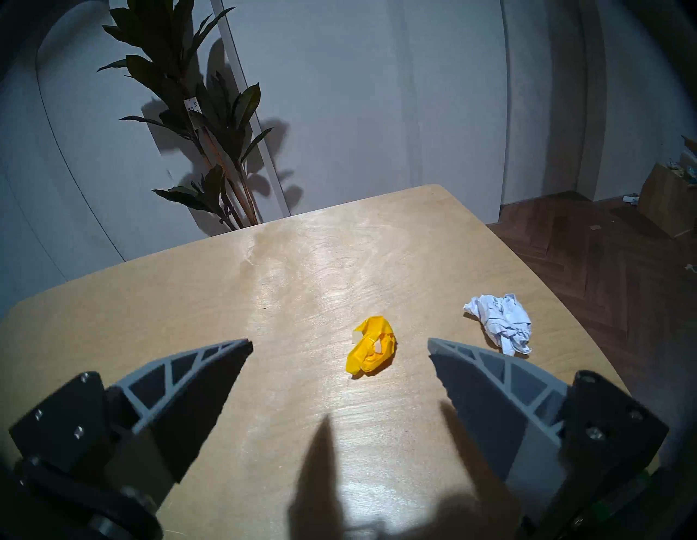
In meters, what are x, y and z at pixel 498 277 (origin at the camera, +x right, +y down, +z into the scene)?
(0.156, 0.010, 0.252)

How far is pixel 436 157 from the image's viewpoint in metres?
1.35

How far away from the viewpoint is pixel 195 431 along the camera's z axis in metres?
0.07

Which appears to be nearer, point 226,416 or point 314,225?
point 226,416

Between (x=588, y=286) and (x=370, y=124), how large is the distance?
135.6cm

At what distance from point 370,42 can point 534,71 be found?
0.98 metres

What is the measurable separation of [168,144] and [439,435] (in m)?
1.56

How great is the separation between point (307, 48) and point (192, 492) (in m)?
1.59

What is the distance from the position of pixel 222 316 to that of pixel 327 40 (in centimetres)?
144.4

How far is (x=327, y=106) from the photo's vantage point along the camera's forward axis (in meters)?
1.34

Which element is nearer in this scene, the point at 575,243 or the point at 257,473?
the point at 257,473

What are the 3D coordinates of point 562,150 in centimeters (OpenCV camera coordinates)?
(149.0, -79.2, 152.9)

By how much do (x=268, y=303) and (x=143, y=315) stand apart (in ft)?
0.63

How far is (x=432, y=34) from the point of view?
1.02 meters

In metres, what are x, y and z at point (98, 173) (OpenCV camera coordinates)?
(-1.494, -0.582, 1.362)

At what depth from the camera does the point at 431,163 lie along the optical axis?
1370mm

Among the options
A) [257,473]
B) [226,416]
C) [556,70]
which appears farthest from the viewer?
[556,70]

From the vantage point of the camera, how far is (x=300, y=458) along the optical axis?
165 millimetres

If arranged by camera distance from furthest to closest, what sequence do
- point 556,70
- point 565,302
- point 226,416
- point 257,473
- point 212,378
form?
point 556,70
point 565,302
point 226,416
point 257,473
point 212,378

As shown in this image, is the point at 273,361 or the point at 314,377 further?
the point at 273,361

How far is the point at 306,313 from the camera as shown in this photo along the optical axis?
0.897 ft

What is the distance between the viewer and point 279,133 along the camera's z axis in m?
1.40

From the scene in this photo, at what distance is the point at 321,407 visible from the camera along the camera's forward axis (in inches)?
7.54
